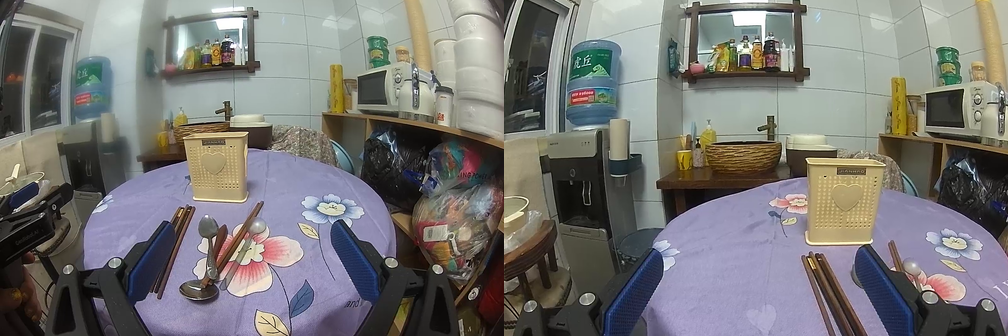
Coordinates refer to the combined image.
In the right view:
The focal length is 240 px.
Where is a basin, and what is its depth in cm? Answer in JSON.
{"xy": [742, 156], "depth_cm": 104.0}
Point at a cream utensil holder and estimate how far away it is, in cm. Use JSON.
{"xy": [843, 201], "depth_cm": 40.2}
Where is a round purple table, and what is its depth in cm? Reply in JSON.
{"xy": [742, 292], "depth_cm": 29.8}
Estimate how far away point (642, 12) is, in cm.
89.6
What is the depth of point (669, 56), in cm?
107.0
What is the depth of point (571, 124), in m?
0.83
